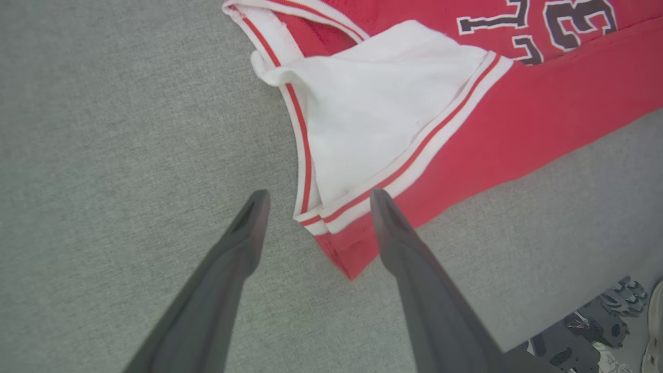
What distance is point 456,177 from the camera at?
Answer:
17.5 centimeters.
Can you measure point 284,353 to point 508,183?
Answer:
20.1 centimeters.
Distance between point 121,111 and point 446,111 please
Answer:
20.6 centimeters.
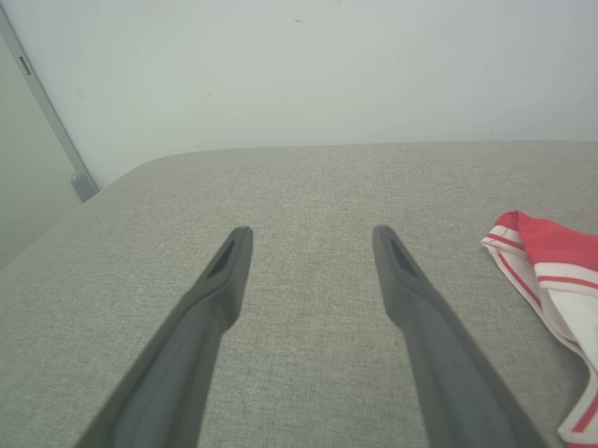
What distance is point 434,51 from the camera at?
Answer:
51.7 centimeters.
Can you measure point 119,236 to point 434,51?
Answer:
57.3 centimeters.
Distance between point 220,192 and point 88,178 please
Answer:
68.1 centimeters.
